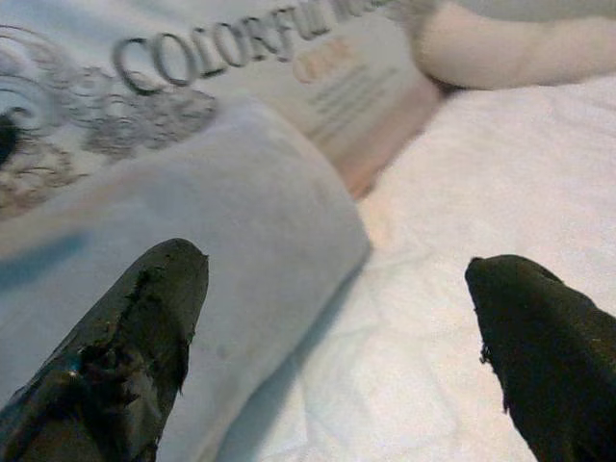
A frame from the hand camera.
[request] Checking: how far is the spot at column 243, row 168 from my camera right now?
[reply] 34.6 centimetres from the camera.
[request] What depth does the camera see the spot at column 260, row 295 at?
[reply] It's roughly 30.5 centimetres from the lens.
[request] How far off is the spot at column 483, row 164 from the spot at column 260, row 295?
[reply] Close to 47.8 centimetres.
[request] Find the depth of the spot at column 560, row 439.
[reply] Approximately 6.7 centimetres.
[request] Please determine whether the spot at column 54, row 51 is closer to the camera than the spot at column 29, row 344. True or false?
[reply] false
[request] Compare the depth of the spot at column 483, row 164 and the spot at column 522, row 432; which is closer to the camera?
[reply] Pretty sure it's the spot at column 522, row 432.
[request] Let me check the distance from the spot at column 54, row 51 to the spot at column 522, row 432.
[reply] That's roughly 42.8 centimetres.
